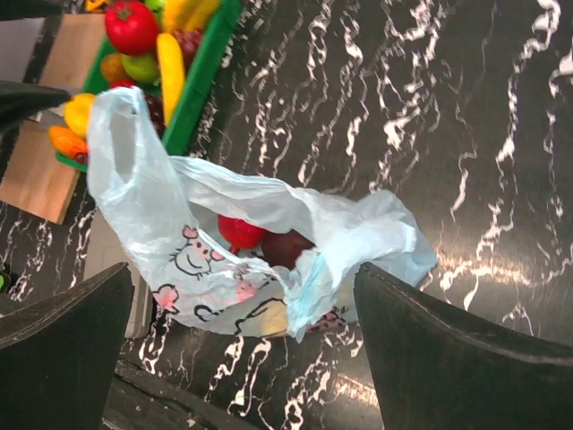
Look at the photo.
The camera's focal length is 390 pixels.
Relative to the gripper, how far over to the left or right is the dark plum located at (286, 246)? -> 51 mm to the right
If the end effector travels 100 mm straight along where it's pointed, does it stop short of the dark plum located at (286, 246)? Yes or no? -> yes
